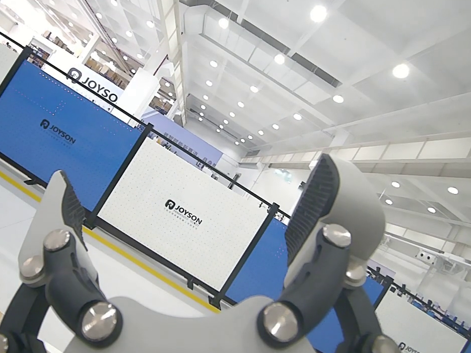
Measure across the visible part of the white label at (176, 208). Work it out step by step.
Real size ≈ 135.3 cm
Opposite edges: (122, 175), (244, 250)
Size in the image = √((244 - 122)² + (250 - 175)²) = 143 px
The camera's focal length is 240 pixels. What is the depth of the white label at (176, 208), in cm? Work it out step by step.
Depth = focal length × real size / size in the image = 240 × 135.3 / 143 = 227.1 cm
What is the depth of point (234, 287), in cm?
231.5
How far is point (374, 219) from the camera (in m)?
0.079
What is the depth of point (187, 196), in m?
2.324
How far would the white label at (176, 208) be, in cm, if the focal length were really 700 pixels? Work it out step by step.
Depth = focal length × real size / size in the image = 700 × 135.3 / 143 = 662.3 cm
